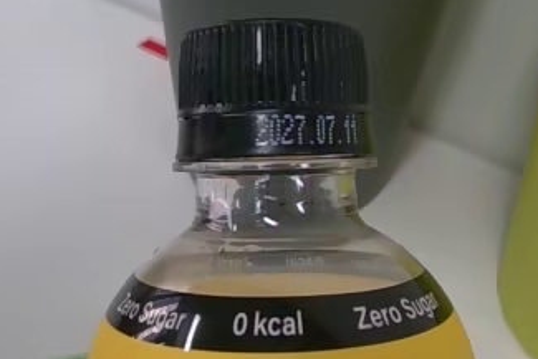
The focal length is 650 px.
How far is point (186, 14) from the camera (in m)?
0.365
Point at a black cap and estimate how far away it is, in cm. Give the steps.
Position in the image: (259, 90)
Opposite edges: (270, 21), (275, 158)
Apparent size = sqrt((275 - 270)^2 + (158 - 21)^2) = 137 px
True size ≈ 2.2 cm
Depth = focal length * true size / apparent size = 650 * 2.2 / 137 = 10.4 cm
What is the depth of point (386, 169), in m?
0.475
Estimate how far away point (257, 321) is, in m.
0.092
